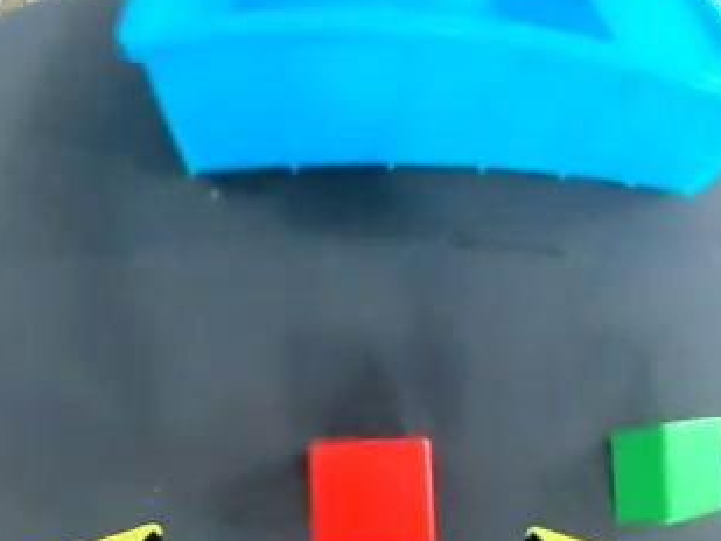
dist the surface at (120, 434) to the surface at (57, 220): 8.6 cm
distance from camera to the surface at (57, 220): 16.0 cm
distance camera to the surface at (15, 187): 16.4 cm
